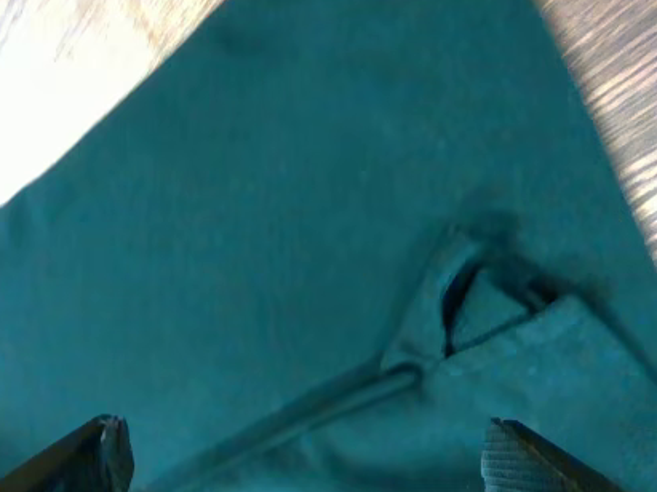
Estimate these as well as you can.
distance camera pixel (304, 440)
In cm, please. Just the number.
23.6
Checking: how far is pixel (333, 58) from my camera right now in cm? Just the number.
20.2
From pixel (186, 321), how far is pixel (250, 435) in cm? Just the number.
6.4
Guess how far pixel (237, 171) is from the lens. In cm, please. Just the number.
23.1
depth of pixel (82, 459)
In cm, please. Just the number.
7.6
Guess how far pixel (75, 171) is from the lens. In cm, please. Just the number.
28.0
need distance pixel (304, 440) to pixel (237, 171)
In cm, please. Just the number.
12.6
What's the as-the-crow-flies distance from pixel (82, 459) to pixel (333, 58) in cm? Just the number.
16.9
